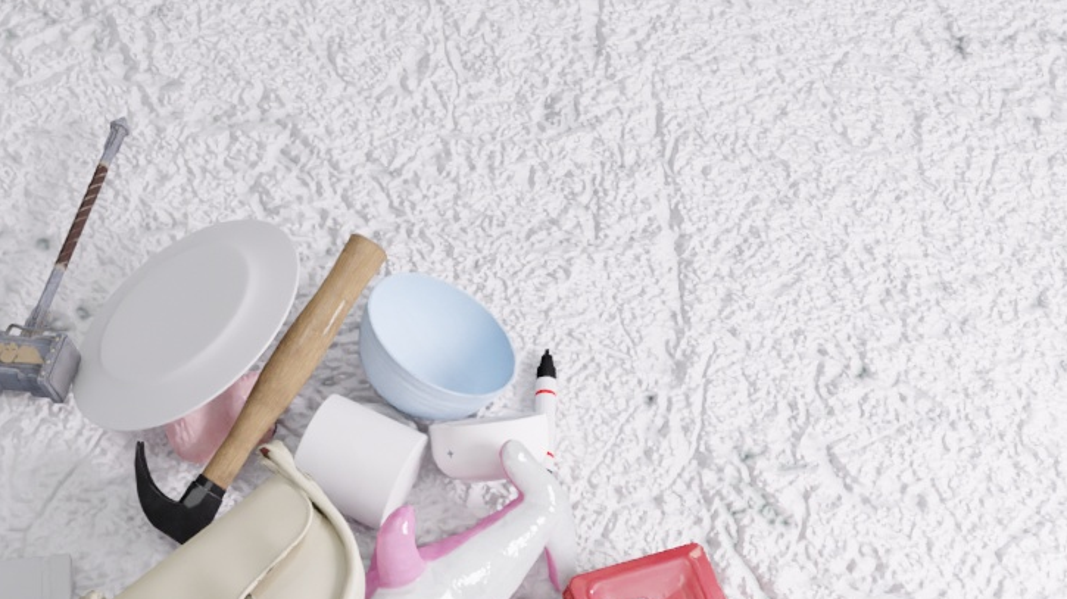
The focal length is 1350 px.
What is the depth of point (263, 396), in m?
1.139
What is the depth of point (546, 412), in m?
1.226
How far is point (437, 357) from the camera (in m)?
1.177
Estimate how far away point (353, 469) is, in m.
1.133
